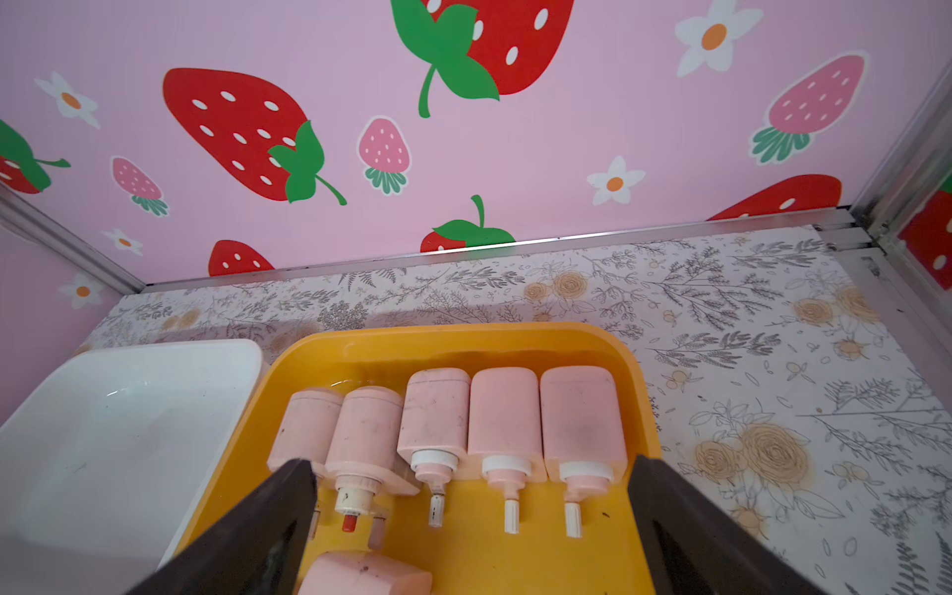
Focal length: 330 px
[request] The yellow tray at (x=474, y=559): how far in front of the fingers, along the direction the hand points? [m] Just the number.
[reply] 0.085
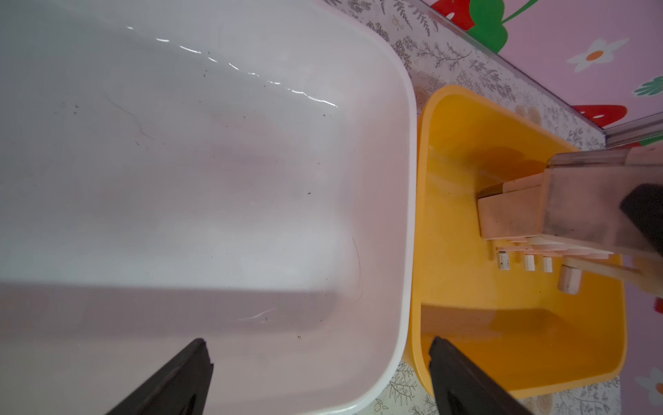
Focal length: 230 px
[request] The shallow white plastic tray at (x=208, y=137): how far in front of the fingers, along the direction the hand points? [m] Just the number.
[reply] 0.132
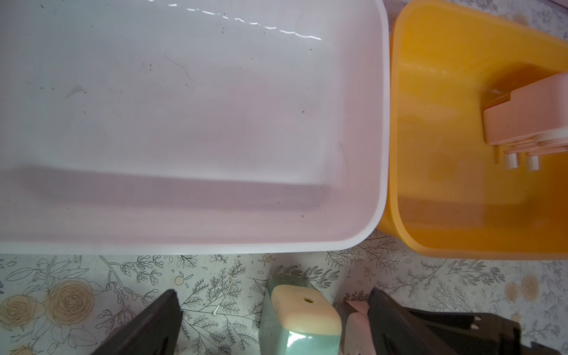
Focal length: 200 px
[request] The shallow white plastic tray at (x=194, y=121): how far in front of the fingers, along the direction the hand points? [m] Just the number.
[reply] 0.160
